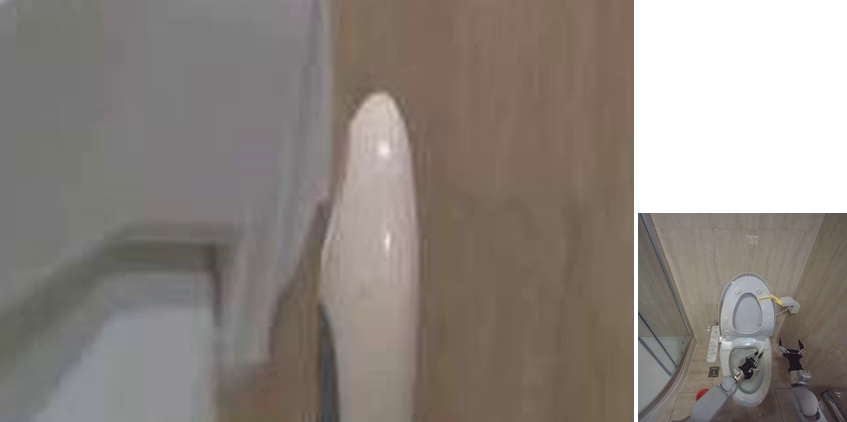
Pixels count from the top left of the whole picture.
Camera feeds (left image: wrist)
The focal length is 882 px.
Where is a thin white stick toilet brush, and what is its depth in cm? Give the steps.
Position in the image: (371, 333)
Endpoints: (325, 339), (417, 339)
Span in pixels = 417 - 325 = 92 px
Physical span: about 1.9 cm
Distance = focal length * physical span / span in pixels = 882 * 1.9 / 92 = 18.2 cm
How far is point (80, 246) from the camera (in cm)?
29.2
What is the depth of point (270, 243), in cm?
36.2
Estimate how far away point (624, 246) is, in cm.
58.3
